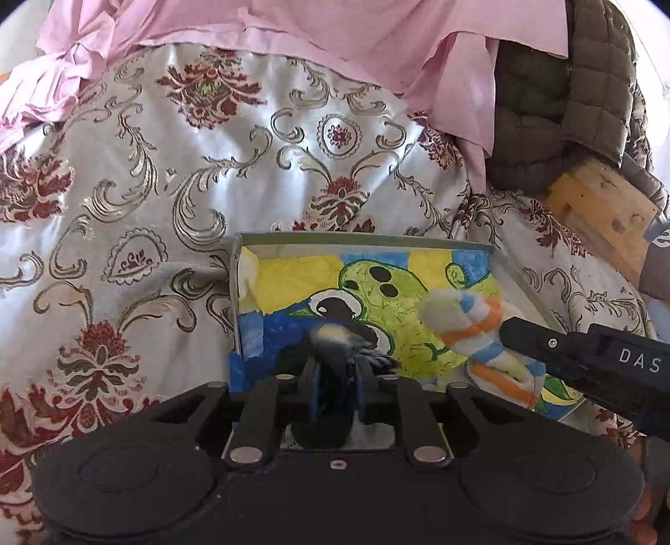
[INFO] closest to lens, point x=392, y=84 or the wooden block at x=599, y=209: the wooden block at x=599, y=209
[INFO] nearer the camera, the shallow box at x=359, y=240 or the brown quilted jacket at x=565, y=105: the shallow box
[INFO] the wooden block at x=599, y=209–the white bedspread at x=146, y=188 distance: 0.702 metres
